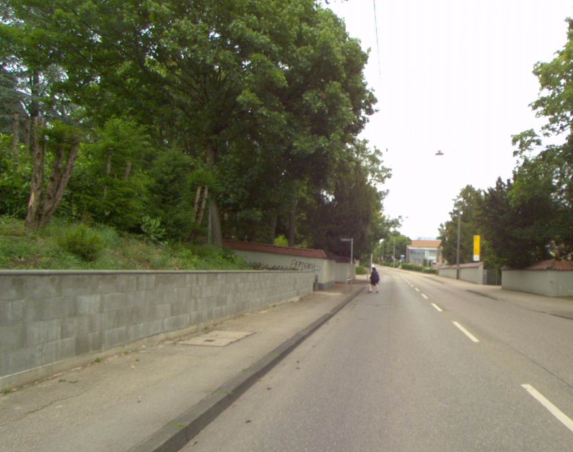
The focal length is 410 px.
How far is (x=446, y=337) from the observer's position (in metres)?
8.54

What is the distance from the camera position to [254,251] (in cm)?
2354

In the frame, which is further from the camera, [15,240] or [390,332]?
[390,332]

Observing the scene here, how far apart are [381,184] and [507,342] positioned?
29951 mm

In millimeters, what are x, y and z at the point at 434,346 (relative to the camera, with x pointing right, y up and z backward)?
(3018, -2431, -7770)

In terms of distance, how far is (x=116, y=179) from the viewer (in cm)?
1133

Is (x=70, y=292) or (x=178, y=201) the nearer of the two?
(x=70, y=292)

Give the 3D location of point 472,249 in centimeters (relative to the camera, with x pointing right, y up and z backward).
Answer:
(2094, -249, -4298)

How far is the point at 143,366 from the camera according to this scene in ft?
21.3

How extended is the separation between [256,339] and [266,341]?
37 centimetres

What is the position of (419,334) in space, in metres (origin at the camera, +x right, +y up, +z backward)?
(3.21, -2.58, -9.25)

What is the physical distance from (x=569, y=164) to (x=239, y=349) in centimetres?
2086

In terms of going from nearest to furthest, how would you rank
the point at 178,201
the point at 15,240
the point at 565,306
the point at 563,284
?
1. the point at 15,240
2. the point at 178,201
3. the point at 565,306
4. the point at 563,284

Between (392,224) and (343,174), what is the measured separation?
20.1m

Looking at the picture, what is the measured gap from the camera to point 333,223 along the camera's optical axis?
81.8 feet

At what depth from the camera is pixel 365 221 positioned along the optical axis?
25874 mm

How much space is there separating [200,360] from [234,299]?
402cm

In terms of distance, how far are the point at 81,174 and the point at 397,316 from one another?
9.17m

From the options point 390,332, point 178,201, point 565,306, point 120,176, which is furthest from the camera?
point 565,306

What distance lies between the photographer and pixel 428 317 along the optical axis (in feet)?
39.7

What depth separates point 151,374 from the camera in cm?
605

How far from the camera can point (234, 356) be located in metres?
7.16

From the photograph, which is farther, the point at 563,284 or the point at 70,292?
the point at 563,284
